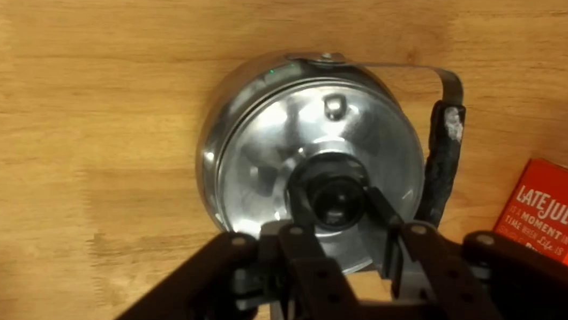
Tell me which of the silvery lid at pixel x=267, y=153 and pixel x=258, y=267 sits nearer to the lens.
pixel x=258, y=267
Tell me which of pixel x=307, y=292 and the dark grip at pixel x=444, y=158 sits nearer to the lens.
pixel x=307, y=292
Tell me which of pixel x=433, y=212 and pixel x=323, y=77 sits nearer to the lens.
pixel x=323, y=77
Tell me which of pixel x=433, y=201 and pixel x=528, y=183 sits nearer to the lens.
pixel x=433, y=201
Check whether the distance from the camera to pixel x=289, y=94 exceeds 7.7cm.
Yes
